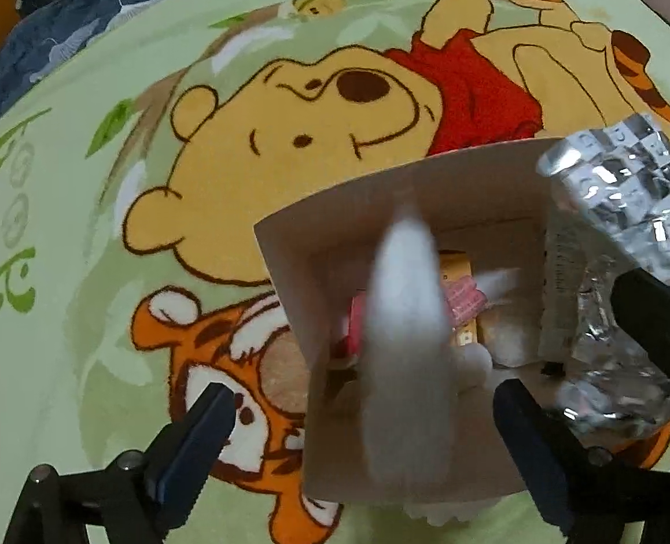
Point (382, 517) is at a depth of 23.3 centimeters.
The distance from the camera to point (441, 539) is 21.9 centimeters.
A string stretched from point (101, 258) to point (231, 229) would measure 16.6 centimeters.
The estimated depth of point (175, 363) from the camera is 29.1 centimeters.
